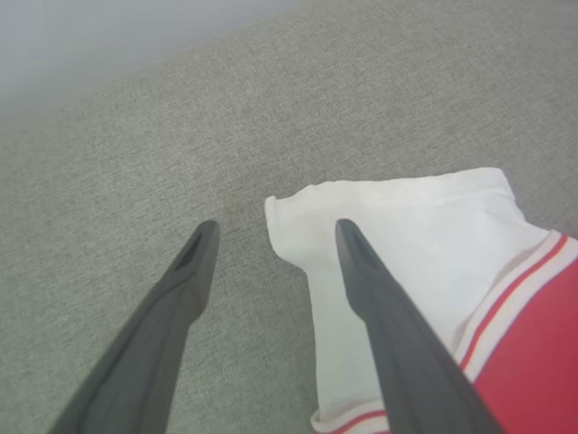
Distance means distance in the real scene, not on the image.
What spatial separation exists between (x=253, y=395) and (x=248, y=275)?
0.058m

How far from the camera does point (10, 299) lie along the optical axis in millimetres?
162

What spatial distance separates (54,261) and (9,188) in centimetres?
6.5

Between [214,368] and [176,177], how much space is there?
0.110m

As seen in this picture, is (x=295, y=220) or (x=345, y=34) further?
(x=345, y=34)

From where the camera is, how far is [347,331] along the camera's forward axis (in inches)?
5.82

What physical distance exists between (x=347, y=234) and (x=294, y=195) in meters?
0.079

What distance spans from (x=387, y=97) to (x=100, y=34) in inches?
12.10

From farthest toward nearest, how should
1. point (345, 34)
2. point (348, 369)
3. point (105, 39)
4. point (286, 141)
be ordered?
point (105, 39), point (345, 34), point (286, 141), point (348, 369)

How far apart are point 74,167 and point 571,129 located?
0.325m

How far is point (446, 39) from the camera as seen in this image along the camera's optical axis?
20.8cm

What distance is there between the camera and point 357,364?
0.143 metres

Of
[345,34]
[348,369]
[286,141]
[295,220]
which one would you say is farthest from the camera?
[345,34]

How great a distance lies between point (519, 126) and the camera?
18.5 cm

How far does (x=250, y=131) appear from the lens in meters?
0.188

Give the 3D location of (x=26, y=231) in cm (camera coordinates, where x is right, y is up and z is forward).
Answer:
(-15.9, -0.9, 17.4)

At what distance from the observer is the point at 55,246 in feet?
0.557

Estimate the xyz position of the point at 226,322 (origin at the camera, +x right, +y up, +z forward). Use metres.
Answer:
(-0.033, -0.055, 0.156)

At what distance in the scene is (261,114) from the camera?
0.192m

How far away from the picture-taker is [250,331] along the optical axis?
154mm

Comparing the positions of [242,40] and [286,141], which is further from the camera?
[242,40]

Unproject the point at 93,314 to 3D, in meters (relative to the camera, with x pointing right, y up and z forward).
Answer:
(-0.106, -0.053, 0.158)

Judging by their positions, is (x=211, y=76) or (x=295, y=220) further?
(x=211, y=76)
